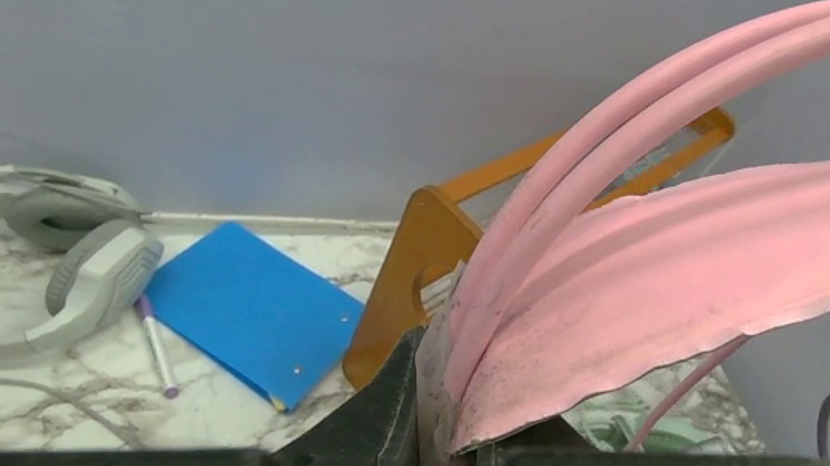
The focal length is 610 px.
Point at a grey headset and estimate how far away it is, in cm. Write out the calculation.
Location: (85, 218)
Opposite edges: (75, 175), (75, 343)
Apparent span = 343 − 175 = 168 px
Physical span ≈ 16.8 cm
Distance from the camera = focal length × physical span ÷ apparent span = 610 × 16.8 ÷ 168 = 61.0 cm
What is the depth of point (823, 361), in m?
0.84
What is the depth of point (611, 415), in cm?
80.7
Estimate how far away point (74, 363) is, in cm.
59.0
